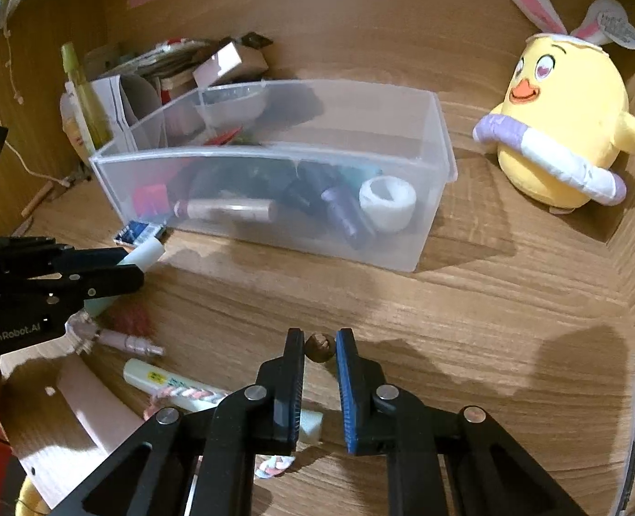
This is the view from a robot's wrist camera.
I'm wondering how far the surface at (x=500, y=249) is from the small brown nut @ (x=320, y=347). Report lengths in centimetres.
Answer: About 15.4 cm
So how far away from us is the surface at (x=363, y=218) in this picture in centimetres?
Answer: About 14.8 cm
Does the small brown nut @ (x=320, y=347) appear closer to the camera than the surface at (x=500, y=249) in this picture?
Answer: Yes
